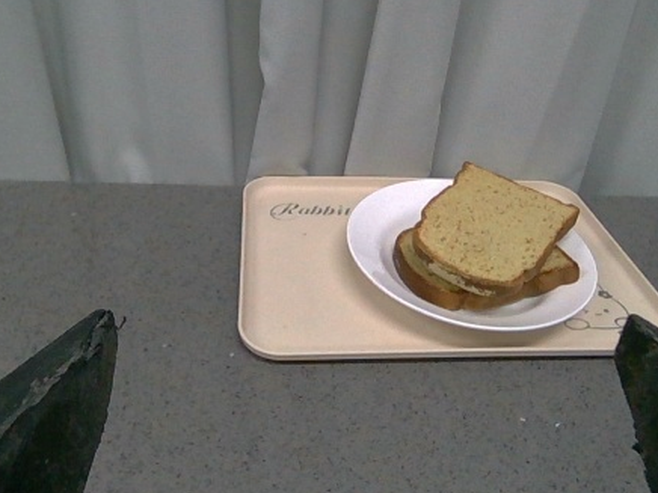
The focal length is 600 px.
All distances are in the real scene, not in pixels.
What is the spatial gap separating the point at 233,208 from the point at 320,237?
0.107 meters

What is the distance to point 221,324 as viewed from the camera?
19.36 inches

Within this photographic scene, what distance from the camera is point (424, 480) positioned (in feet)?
1.267

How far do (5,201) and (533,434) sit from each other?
1.800 feet

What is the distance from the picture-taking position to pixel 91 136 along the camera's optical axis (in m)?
0.630

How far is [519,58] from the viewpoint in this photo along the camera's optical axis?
61.5cm

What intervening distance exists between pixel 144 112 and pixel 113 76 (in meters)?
0.048

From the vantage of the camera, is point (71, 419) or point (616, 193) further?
point (616, 193)

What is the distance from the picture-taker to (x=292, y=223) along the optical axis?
61.6 cm

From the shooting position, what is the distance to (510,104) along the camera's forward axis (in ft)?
2.127

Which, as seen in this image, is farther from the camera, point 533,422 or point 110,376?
point 533,422

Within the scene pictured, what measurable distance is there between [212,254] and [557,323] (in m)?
0.309

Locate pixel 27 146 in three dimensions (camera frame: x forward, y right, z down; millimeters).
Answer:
(630, -324, -107)

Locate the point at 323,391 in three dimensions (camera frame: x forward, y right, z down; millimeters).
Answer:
(443, -4, 105)

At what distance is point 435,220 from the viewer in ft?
1.727

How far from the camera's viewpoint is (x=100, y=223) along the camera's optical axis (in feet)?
1.961

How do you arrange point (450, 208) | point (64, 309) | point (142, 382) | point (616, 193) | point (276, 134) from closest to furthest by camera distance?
point (142, 382), point (64, 309), point (450, 208), point (276, 134), point (616, 193)

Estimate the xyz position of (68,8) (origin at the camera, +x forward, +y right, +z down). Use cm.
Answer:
(54.8, -24.6, -22.5)

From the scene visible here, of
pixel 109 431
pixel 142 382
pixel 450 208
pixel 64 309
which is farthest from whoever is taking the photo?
pixel 450 208

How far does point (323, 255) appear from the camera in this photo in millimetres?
578

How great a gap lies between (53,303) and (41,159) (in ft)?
0.726

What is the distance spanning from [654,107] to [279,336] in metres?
0.506

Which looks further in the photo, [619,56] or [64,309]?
[619,56]
